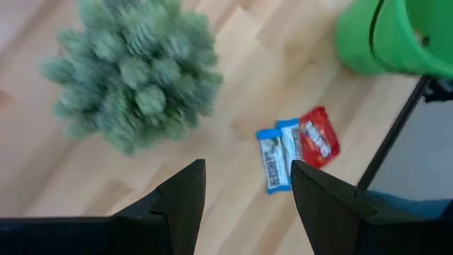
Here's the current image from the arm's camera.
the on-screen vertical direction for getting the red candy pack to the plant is up
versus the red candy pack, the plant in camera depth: closer
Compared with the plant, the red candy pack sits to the right in the photo.
